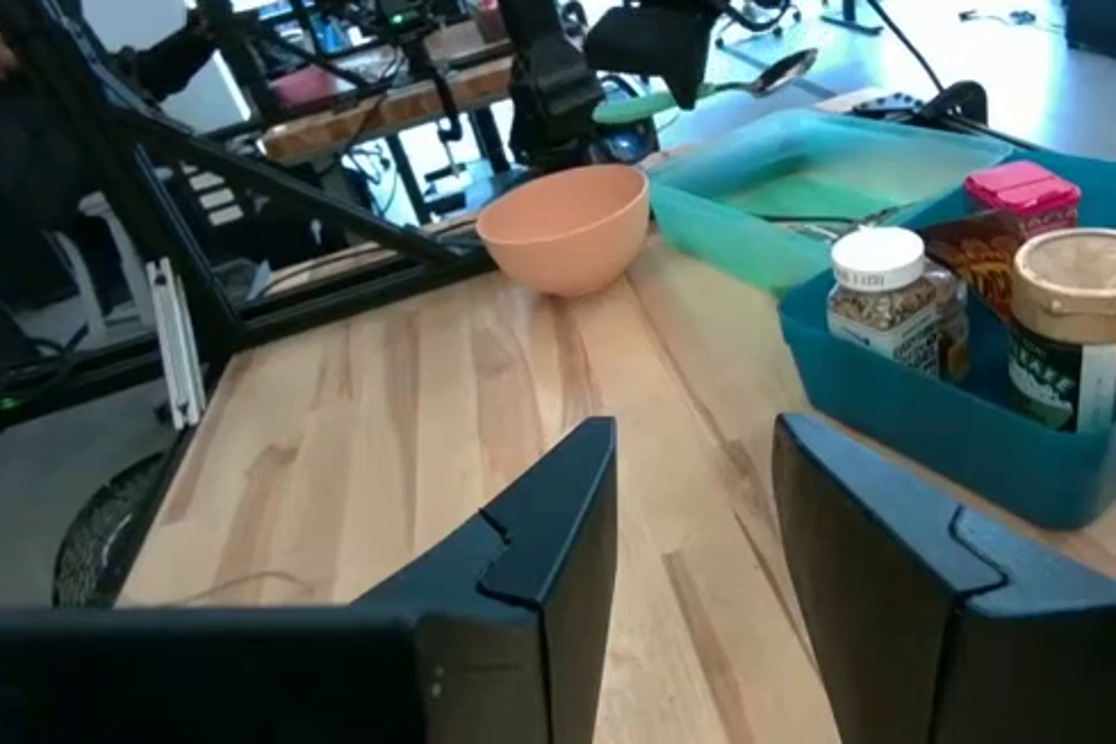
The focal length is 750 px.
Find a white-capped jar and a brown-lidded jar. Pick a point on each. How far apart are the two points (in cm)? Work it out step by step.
White-capped jar: at (877, 299), depth ≈ 36.4 cm
Brown-lidded jar: at (1089, 324), depth ≈ 29.9 cm
Difference in the image plane ≈ 6.7 cm
Depth difference = 36.4 - 29.9 = 6.5 cm
Straight-line distance = √(difference in the image plane² + depth difference²) = √(6.7² + 6.5²) = 9.3 cm
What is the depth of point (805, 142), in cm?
73.7
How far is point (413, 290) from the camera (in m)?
0.719
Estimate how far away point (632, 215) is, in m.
0.583
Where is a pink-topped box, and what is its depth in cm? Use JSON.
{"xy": [1026, 194], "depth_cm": 43.2}
